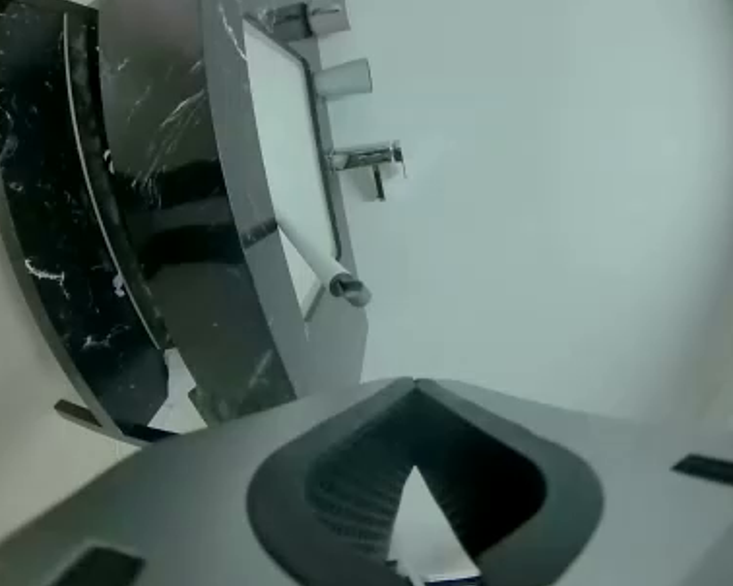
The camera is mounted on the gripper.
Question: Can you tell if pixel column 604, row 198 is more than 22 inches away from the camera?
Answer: Yes.

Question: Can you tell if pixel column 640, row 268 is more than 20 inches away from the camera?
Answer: Yes.

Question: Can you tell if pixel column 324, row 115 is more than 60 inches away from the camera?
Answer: No.

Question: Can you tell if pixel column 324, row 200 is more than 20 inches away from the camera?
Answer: Yes.

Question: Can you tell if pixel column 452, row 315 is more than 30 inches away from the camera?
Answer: Yes.

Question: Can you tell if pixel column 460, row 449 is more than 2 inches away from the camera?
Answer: Yes.

